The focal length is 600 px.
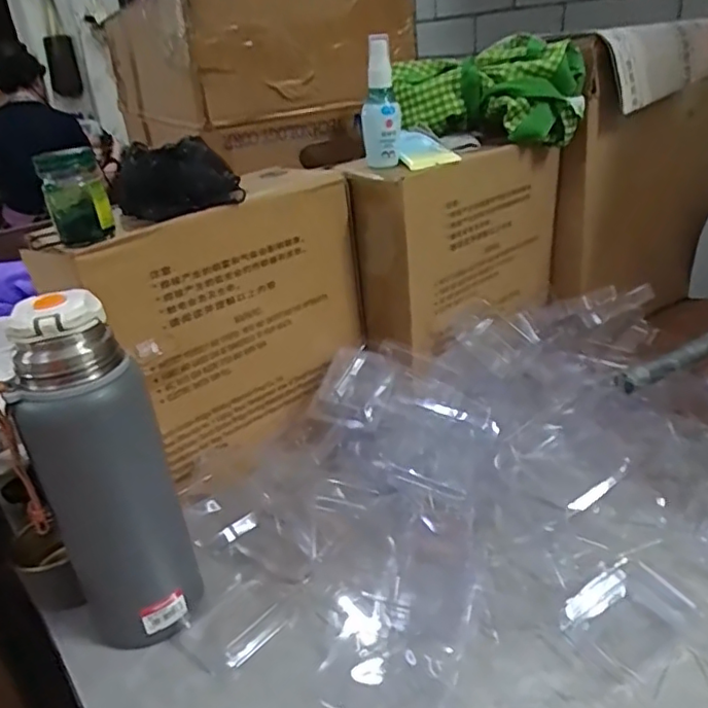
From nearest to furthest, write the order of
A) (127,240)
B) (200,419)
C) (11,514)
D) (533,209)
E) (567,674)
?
(567,674) → (127,240) → (200,419) → (11,514) → (533,209)

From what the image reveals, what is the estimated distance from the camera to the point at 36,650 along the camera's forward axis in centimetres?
61.1

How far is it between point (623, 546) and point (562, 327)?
0.299 metres

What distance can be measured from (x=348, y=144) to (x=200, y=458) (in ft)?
1.587

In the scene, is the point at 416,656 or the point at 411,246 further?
the point at 411,246

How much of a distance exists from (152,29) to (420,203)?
1.720 feet

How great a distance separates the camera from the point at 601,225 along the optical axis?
2.531 feet

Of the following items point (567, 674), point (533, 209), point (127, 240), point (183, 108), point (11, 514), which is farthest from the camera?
point (183, 108)

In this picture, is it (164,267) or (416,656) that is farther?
(164,267)

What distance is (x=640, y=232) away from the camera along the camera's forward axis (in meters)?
0.834

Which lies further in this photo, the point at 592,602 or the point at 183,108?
the point at 183,108

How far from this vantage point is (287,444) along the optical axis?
0.644 meters

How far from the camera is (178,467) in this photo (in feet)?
1.877

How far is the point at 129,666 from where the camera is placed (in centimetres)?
44.4

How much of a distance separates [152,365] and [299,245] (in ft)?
0.599

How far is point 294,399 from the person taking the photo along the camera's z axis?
0.644m

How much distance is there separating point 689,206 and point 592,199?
0.244m

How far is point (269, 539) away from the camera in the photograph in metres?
0.555

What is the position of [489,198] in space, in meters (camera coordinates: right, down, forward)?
(0.149, -0.172, 0.665)

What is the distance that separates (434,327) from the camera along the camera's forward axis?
66.6 cm

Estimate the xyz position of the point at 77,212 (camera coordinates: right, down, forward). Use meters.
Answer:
(-0.210, -0.107, 0.458)

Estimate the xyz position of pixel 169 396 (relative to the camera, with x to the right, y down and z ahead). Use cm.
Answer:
(-16.6, 3.8, 54.3)

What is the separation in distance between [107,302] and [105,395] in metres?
0.132
